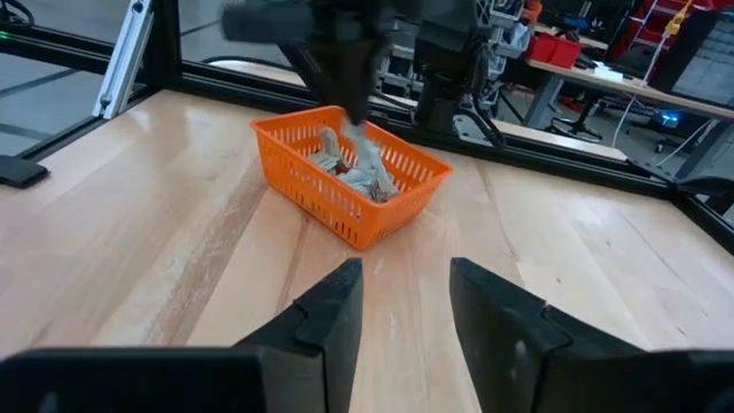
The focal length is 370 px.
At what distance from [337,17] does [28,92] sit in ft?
8.586

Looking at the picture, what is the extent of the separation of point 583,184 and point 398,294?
38.2 centimetres

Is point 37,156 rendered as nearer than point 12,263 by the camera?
No

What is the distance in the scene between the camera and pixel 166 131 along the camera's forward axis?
389 millimetres

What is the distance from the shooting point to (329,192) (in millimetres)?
284

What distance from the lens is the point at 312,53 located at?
0.280m

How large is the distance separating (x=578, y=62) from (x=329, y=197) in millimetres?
2246

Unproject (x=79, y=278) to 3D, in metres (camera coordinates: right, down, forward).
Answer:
(-0.176, 0.042, 0.224)

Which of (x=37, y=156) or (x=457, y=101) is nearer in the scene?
(x=37, y=156)

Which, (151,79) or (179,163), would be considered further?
(151,79)

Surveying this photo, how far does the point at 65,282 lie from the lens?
0.720 feet

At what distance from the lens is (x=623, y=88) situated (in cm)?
189.6

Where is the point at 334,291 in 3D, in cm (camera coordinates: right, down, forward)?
(-0.8, 1.8, 8.1)

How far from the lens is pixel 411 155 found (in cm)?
35.3

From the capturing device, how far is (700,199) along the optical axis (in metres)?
0.514

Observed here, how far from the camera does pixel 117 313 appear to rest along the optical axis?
0.210 m

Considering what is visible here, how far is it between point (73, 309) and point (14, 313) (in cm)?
2.6
